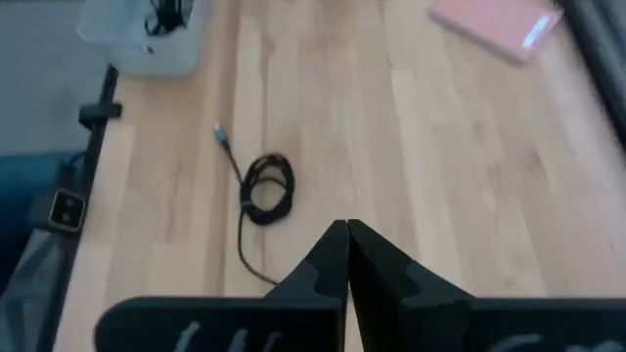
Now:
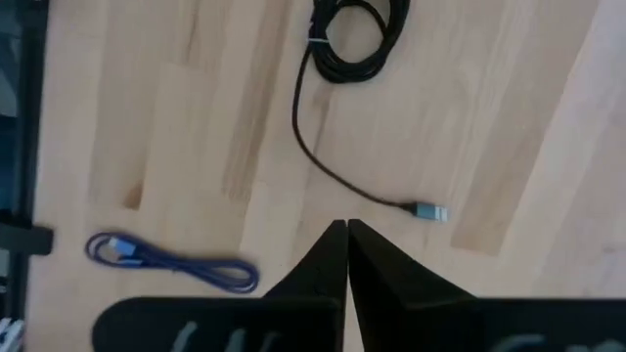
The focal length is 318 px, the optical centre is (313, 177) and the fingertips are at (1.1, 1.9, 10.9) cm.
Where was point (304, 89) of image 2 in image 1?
[245, 235]
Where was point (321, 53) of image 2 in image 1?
[251, 210]
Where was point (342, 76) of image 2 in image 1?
[268, 218]
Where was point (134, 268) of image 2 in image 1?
out of view
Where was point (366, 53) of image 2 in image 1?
[277, 201]
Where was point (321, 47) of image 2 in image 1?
[250, 207]
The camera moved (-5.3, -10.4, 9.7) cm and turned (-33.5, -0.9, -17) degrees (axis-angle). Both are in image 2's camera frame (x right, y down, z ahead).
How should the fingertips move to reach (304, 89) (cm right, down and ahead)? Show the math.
Match in image 1: (245, 235)
Lens distortion: small
Without the rotation = (245, 235) rotated by (33.5, 0.9, 17) degrees = (259, 19)
Disparity in y = 19 - 89 = -70 px
Pixels from centre = 19 - 177 = -158 px
Depth = (focal length · move down - pixels from centre · move ahead) / disparity = (318 · (-10.4) - (-158) · 9.7) / (-70) = (-3307.2 - (-1532.6)) / (-70) = -1774.6 / (-70) = 25.4 cm
Right of the camera = (x - centre x) · depth / focal length = (304 - 313) · 25.4 / 318 = -0.7 cm
Down from the camera = (y - centre y) · depth / focal length = (89 - 177) · 25.4 / 318 = -7.0 cm
From the fingertips = (right, down, depth) - fingertips = (-0.7, -7.0, 25.4) - (1.1, 1.9, 10.9) = (-1.8, -8.9, 14.5) cm
Between the fingers? no
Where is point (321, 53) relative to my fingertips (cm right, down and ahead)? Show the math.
Match in image 1: (251, 210)
Lens distortion: small
Without the rotation = (251, 210) rotated by (33.5, 0.9, 17) degrees = (271, -9)
Disparity in y = -9 - 53 = -62 px
Pixels from centre = -9 - 177 = -186 px
Depth = (focal length · move down - pixels from centre · move ahead) / disparity = (318 · (-10.4) - (-186) · 9.7) / (-62) = (-3307.2 - (-1804.2)) / (-62) = -1503 / (-62) = 24.2 cm
Right of the camera = (x - centre x) · depth / focal length = (321 - 313) · 24.2 / 318 = 0.6 cm
Down from the camera = (y - centre y) · depth / focal length = (53 - 177) · 24.2 / 318 = -9.4 cm
From the fingertips = (right, down, depth) - fingertips = (0.6, -9.4, 24.2) - (1.1, 1.9, 10.9) = (-0.5, -11.3, 13.3) cm
Between the fingers? no
